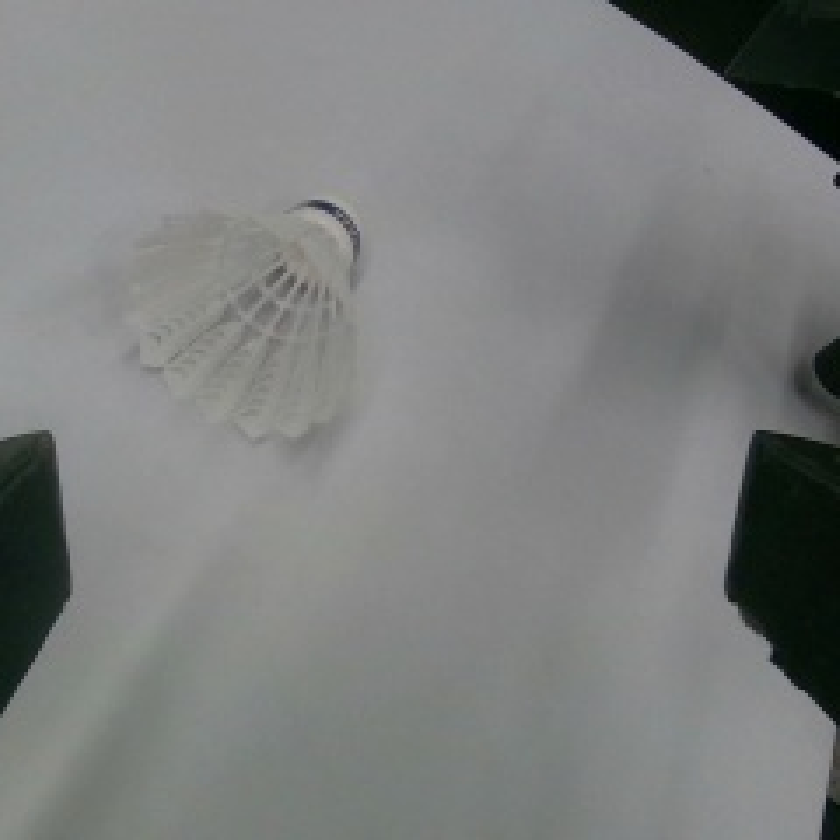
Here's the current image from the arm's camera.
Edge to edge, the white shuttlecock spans 7.0 centimeters.
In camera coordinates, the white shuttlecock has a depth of 23.0 centimeters.
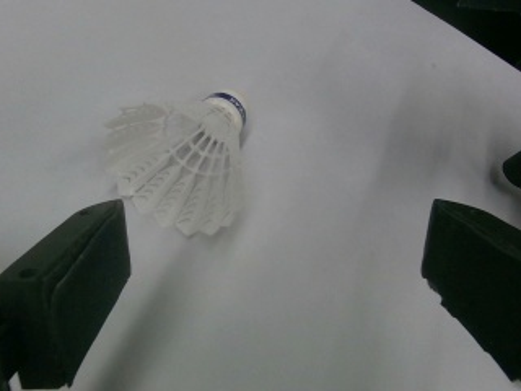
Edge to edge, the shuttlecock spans 6.8 centimeters.
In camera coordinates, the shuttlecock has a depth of 18.4 centimeters.
